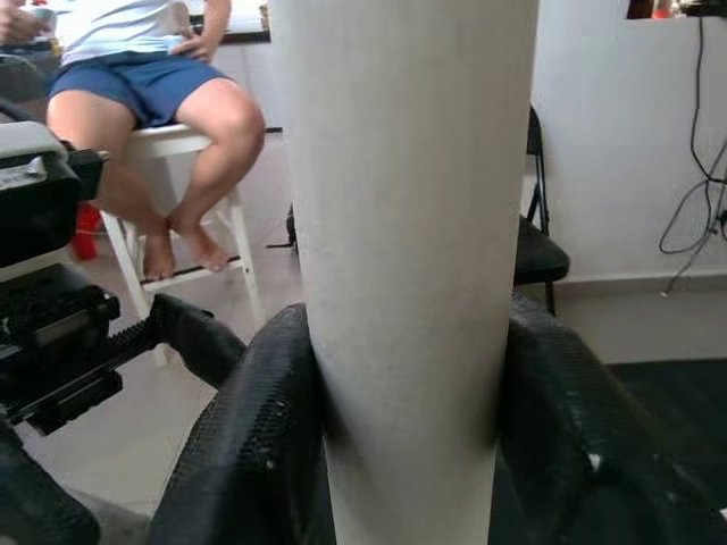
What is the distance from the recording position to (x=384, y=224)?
5.9 centimetres

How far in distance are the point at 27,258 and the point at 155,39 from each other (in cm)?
99.0

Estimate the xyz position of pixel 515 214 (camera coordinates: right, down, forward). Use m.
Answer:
(0.021, -0.008, 0.064)

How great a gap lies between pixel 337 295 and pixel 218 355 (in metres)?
0.135

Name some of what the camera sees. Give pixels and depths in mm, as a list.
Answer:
- person (149,102): 975 mm

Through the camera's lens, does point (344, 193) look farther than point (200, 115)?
No

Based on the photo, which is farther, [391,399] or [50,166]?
[50,166]

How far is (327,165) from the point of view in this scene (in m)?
0.060

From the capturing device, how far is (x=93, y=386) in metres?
0.196

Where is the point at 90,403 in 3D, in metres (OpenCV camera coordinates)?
(-0.118, 0.057, 0.195)

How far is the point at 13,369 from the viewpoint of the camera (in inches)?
6.96

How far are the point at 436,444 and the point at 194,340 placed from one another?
0.485ft

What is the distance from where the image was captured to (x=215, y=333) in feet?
0.622

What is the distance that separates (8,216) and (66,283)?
0.115 feet

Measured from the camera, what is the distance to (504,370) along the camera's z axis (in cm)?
7.6

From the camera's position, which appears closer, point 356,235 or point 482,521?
point 356,235

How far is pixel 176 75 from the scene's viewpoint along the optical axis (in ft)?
3.194

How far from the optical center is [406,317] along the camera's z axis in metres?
0.063
